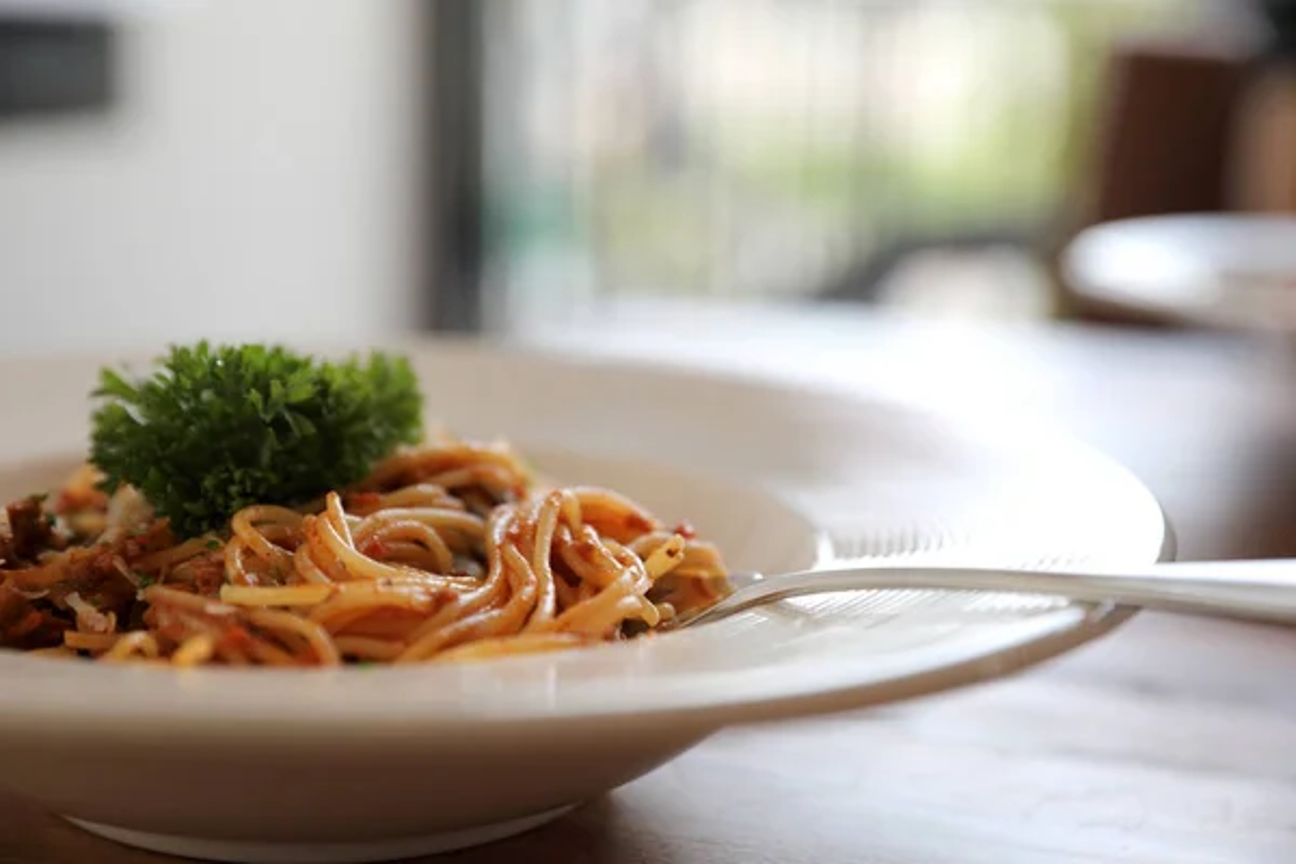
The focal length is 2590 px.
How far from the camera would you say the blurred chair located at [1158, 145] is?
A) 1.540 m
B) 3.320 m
B
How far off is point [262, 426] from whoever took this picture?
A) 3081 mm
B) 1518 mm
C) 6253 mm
B
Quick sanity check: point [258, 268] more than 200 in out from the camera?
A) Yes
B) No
B
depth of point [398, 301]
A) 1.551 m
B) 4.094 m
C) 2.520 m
B
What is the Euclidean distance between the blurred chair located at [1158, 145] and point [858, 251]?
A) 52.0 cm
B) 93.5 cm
B
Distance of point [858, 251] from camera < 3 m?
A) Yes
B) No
B
